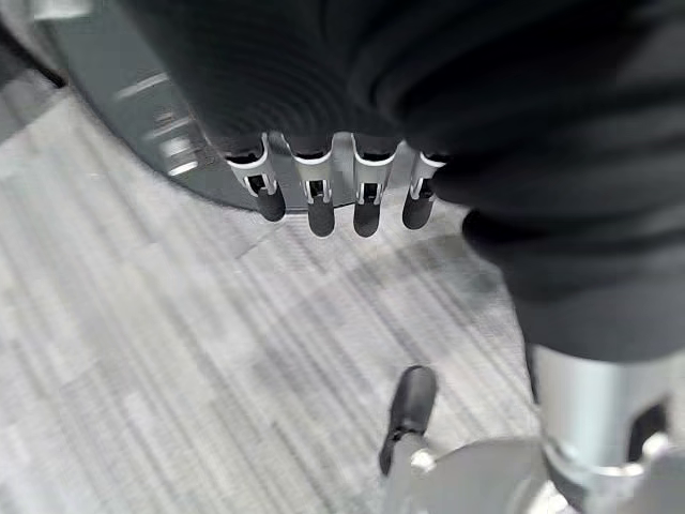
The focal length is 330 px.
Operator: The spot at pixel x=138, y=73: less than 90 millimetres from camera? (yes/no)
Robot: no
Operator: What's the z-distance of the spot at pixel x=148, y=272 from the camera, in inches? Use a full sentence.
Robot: The range from the camera to the spot at pixel x=148, y=272 is 23.1 inches.
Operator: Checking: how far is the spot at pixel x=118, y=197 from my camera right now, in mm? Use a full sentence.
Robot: The spot at pixel x=118, y=197 lies at roughly 612 millimetres from the camera.
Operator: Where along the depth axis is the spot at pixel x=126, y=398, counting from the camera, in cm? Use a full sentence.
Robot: The z-distance from the camera to the spot at pixel x=126, y=398 is 55.4 centimetres.
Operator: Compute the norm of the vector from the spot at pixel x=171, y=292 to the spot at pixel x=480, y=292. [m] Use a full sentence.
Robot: From the spot at pixel x=171, y=292 to the spot at pixel x=480, y=292 it is 0.528 metres.
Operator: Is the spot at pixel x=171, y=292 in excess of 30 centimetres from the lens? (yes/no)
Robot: yes
